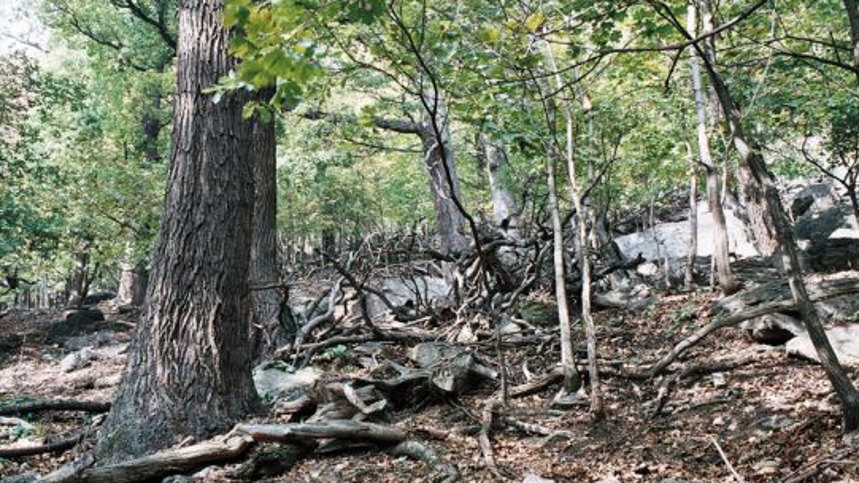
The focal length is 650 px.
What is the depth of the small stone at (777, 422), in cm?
361.3
